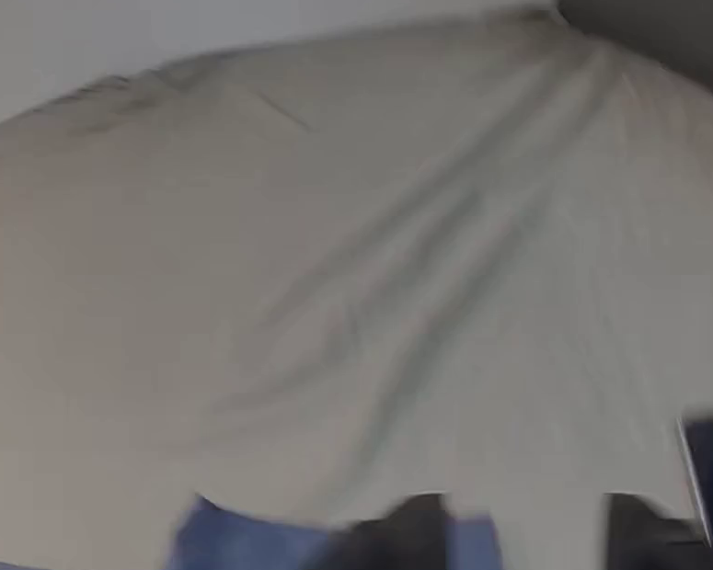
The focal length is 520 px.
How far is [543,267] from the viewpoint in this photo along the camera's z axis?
0.449 m

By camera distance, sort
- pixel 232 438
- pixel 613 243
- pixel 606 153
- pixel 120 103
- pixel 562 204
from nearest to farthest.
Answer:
pixel 232 438 < pixel 613 243 < pixel 562 204 < pixel 606 153 < pixel 120 103

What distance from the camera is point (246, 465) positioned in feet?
1.134

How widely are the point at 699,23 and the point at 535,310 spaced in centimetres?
66.3

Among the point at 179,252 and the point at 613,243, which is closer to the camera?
the point at 613,243

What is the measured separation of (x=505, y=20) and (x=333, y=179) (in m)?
0.966

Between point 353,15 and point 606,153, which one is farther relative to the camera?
point 353,15

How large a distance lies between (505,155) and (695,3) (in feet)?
1.561

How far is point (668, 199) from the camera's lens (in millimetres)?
500

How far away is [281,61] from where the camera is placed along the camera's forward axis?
3.788ft

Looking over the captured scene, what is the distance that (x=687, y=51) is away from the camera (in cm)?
71.5

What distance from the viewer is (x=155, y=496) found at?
0.336 m

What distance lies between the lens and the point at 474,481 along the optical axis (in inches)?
12.02

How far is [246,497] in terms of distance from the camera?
32.6cm

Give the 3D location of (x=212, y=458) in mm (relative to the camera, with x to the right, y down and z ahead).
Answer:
(-106, 118, 354)

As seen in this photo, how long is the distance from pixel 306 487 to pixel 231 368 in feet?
0.431

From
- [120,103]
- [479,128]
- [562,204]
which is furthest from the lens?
[120,103]

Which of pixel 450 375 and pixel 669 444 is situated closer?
pixel 669 444

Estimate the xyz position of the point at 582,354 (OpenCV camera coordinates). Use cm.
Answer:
(16.7, 5.4, 36.2)

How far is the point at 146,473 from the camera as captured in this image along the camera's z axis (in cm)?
35.2

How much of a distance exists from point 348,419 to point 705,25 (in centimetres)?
81.6

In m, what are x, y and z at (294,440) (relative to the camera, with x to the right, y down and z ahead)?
(-0.046, 0.105, 0.355)

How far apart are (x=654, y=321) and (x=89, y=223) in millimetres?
683
